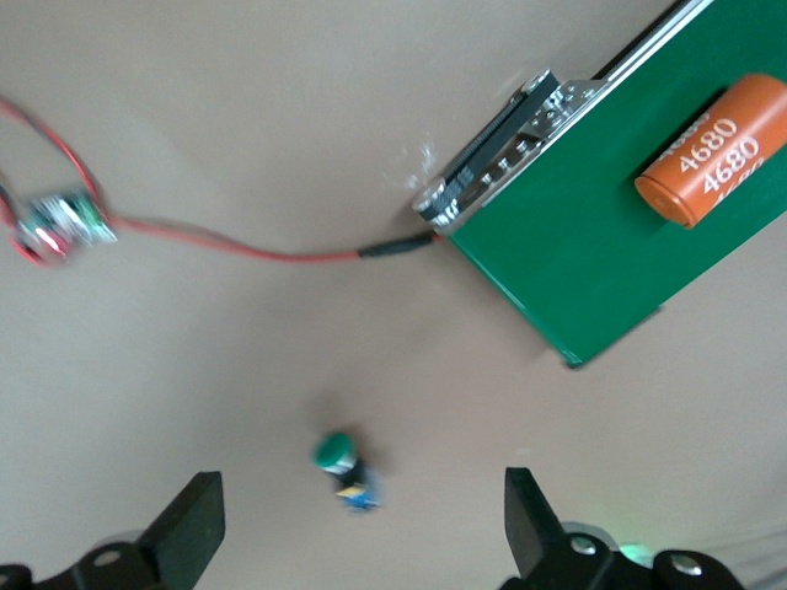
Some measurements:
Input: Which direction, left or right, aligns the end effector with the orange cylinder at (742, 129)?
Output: My answer: right.
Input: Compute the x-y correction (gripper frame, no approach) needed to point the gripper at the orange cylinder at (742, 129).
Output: Move the gripper 8.2 in right and 5.9 in up.
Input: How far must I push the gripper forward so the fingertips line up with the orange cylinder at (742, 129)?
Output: That'd be 4.8 in.
